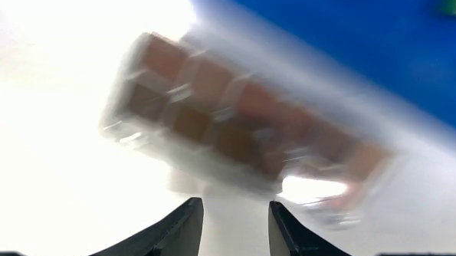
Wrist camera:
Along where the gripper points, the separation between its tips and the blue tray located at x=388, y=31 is 4.1 cm.
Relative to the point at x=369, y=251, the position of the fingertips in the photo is higher.
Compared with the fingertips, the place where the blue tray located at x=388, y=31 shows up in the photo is higher.
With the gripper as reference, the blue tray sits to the right.
